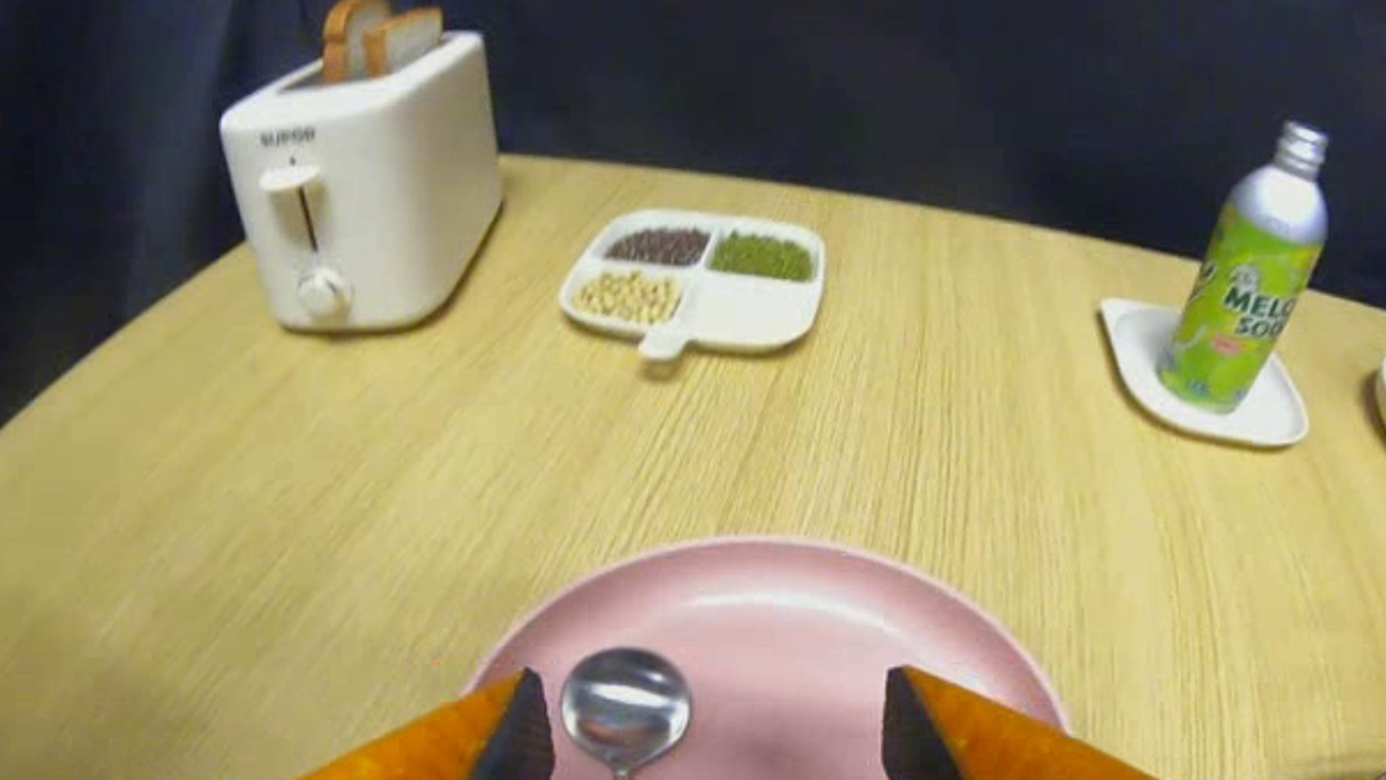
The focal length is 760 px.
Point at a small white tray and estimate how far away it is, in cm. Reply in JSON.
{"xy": [746, 312], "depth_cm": 44.9}
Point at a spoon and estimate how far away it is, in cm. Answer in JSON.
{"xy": [621, 688], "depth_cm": 23.6}
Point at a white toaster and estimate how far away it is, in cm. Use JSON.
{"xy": [365, 174], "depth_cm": 36.4}
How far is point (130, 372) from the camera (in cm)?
40.8
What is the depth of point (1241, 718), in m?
0.22
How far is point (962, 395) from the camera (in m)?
0.41
